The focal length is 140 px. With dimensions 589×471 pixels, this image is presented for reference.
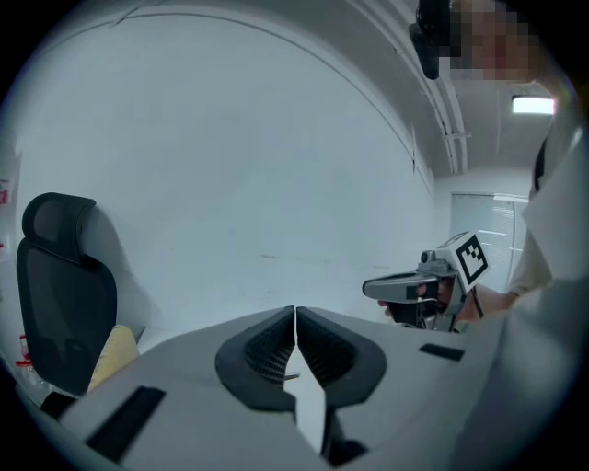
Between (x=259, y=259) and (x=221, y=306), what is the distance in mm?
212

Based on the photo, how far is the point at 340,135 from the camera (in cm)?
56.1

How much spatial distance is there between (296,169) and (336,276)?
0.511 m

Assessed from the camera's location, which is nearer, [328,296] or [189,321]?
[189,321]

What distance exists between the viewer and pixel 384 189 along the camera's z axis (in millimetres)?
785

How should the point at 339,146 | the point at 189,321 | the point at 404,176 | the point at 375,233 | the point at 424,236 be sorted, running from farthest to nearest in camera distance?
1. the point at 424,236
2. the point at 404,176
3. the point at 375,233
4. the point at 339,146
5. the point at 189,321

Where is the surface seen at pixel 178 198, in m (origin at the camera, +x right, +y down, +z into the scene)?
(-0.337, -0.108, 0.324)

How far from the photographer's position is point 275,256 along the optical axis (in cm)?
49.3

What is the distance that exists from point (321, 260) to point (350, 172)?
0.446m

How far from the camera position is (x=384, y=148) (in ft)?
2.472

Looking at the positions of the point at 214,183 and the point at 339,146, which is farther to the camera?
the point at 339,146

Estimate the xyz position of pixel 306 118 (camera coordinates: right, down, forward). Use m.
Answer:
(0.044, -0.483, 0.468)

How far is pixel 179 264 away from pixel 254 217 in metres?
0.278

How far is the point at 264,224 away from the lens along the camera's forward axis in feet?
1.510

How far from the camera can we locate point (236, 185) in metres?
0.400

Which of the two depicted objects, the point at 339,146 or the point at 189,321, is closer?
the point at 189,321

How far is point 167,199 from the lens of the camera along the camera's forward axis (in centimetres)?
31.0

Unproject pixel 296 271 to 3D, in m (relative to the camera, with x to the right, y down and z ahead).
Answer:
(0.006, 0.144, 0.541)

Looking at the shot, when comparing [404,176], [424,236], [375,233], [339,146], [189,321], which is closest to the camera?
[189,321]

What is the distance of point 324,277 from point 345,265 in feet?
0.473

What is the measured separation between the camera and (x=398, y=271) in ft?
3.284

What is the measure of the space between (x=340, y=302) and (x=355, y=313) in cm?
21.6

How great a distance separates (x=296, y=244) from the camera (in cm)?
52.8
